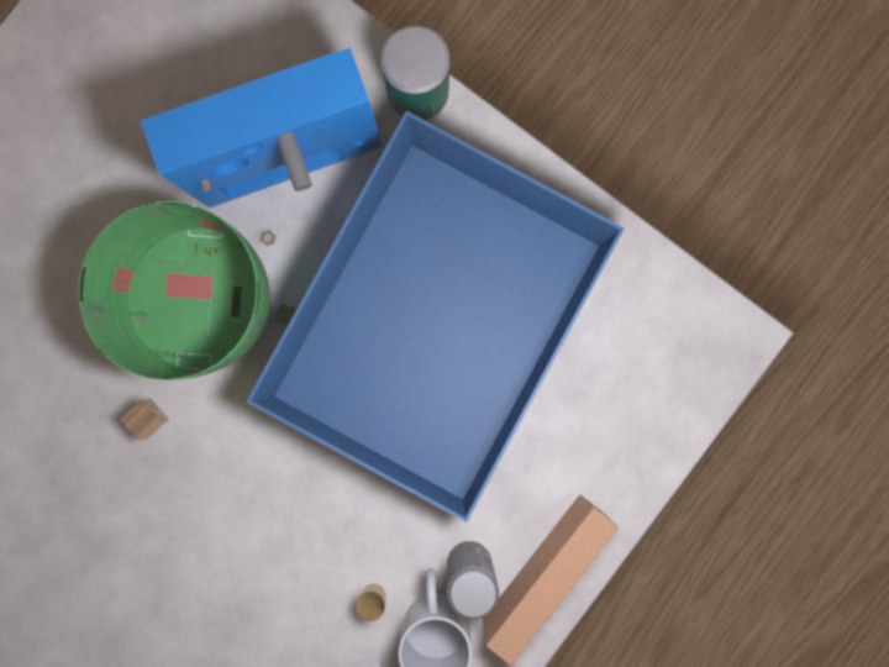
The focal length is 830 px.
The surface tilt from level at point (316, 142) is 90 degrees.
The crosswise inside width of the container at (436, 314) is 0.252 m.
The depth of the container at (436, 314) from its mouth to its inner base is 0.120 m.
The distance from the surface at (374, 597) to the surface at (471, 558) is 0.157 m.
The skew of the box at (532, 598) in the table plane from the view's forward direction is 38 degrees.
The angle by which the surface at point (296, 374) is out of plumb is 89 degrees.
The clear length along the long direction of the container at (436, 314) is 0.339 m.
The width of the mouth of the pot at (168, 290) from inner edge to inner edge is 0.186 m.
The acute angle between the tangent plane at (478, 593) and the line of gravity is 90 degrees.
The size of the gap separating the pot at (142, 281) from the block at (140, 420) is 0.040 m.
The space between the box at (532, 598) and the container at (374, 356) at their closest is 0.100 m.
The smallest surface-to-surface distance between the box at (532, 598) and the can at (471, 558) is 0.025 m.
